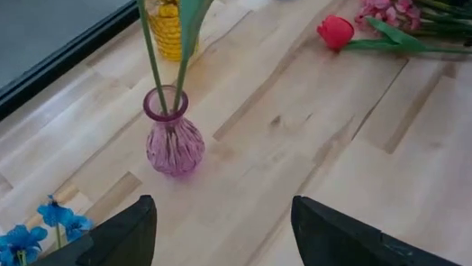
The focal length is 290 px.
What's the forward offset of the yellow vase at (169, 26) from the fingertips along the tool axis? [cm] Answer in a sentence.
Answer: For the fingertips to be even with the yellow vase at (169, 26), the arm must advance 30.0 cm.
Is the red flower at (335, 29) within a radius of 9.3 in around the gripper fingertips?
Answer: No
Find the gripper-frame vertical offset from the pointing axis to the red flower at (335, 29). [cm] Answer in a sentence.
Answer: For the arm to point straight at the red flower at (335, 29), its up/down shift in the tool frame is 8.4 cm up.
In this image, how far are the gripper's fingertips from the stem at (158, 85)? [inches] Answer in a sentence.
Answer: Distance from the claw tips to the stem at (158, 85) is estimated at 6.2 in.
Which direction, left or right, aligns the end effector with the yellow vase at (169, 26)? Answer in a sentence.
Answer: From the hand's current position, the yellow vase at (169, 26) is to the left.
